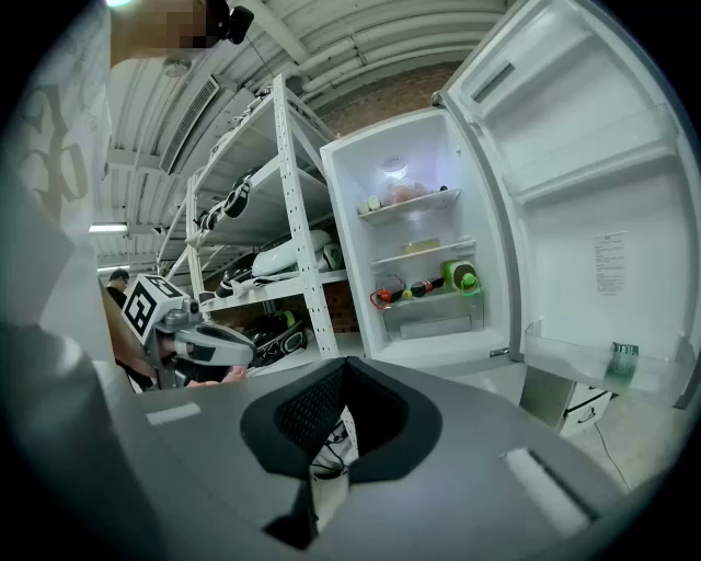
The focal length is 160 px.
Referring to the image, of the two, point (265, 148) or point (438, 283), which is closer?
point (438, 283)

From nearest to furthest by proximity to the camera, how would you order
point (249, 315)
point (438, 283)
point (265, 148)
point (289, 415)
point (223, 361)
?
point (289, 415) → point (223, 361) → point (438, 283) → point (265, 148) → point (249, 315)

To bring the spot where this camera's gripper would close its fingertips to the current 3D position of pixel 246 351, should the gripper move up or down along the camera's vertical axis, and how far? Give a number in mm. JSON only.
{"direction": "down", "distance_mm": 41}

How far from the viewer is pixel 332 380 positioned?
0.270 ft

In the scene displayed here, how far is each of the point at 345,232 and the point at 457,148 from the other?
1.525 feet

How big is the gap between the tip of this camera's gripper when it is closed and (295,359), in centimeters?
88.3

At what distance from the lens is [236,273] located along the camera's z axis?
81.1cm

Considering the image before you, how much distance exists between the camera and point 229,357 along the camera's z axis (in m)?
0.166

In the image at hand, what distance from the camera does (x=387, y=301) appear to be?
575 mm

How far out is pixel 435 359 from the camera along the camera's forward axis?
0.455m

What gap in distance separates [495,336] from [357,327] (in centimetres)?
86.9

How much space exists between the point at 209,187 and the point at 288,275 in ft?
3.294

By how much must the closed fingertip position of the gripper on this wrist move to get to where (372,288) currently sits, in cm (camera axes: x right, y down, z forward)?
(9.8, -1.2, 51.5)

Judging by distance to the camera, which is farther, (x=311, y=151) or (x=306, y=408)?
(x=311, y=151)

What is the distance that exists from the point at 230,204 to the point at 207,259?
29.57 inches

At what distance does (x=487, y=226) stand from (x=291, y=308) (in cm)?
136.2

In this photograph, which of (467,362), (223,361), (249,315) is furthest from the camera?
(249,315)

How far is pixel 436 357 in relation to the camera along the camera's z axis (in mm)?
456

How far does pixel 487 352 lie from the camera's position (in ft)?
1.297

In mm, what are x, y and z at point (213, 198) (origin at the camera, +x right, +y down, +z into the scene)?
(-1059, -618, 1001)

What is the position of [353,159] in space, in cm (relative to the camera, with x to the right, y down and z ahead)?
(1.6, -45.8, 55.8)

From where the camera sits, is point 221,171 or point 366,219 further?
point 221,171

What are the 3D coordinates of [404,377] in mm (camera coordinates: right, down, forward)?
(27, 49, 72)

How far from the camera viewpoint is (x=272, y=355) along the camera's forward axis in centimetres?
83.8

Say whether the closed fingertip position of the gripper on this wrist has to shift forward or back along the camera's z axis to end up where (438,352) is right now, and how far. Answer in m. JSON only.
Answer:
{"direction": "forward", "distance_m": 0.358}

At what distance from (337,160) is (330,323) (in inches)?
22.69

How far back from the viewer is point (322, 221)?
1.086 metres
